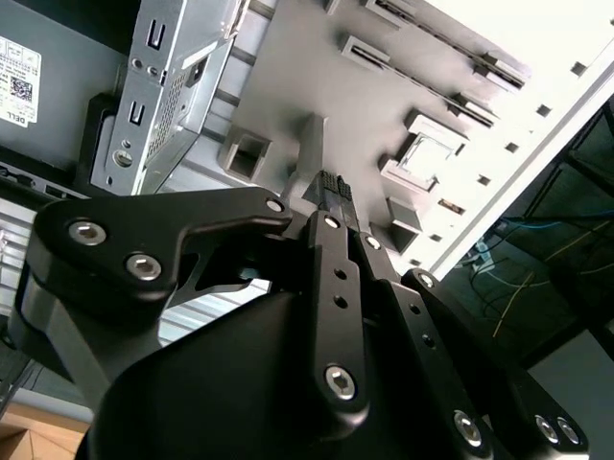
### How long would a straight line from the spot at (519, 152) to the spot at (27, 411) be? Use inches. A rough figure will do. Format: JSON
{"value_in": 46}

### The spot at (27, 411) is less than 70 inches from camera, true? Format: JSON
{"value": true}

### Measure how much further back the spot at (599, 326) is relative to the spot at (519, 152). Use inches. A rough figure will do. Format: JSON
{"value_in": 32}

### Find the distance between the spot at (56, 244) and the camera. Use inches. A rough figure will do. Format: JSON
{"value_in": 3}

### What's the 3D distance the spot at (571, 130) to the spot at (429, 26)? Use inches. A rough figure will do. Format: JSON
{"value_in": 7}

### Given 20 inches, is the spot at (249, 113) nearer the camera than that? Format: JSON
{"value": true}

